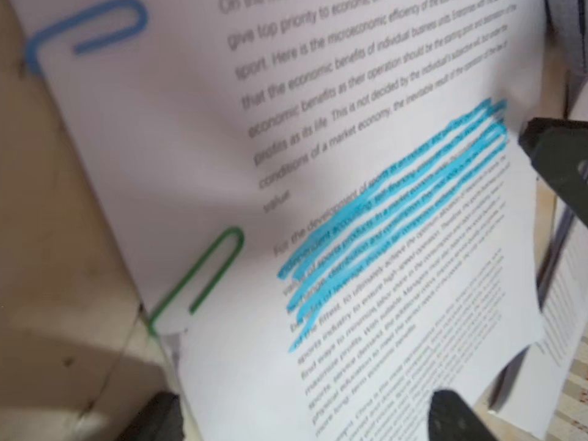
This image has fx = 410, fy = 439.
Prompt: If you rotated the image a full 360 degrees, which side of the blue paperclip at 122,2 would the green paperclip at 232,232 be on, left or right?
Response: right

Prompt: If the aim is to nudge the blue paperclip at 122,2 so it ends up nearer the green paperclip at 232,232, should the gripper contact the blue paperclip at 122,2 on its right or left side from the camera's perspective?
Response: left

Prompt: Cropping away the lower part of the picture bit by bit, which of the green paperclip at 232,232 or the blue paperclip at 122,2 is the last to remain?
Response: the blue paperclip

